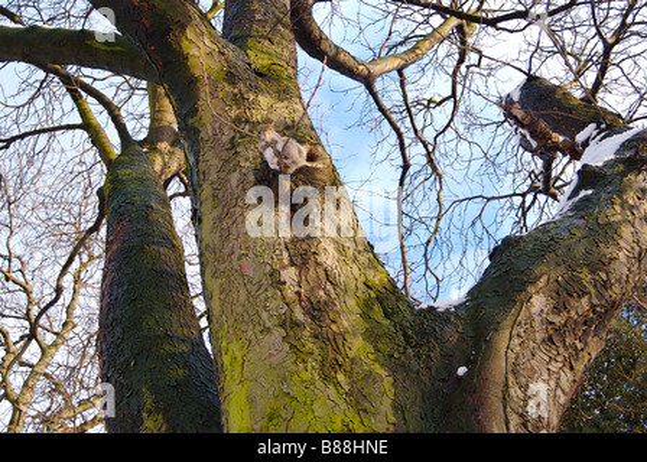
From where this photo was taken, how far away is the grey squirrel?
2.22 meters
Tell me the distance between the camera and the spot at 344,269.
2.15 meters
What's the distance between the spot at 230,220 and the grey squirrel located at 286,152?
0.29 meters
Need depth of the spot at 230,220 from the camera.
2.21 meters
please estimate depth for the spot at 626,249
2.30 meters
What's the distance to the spot at 589,254 from the camera position?
2.24 meters
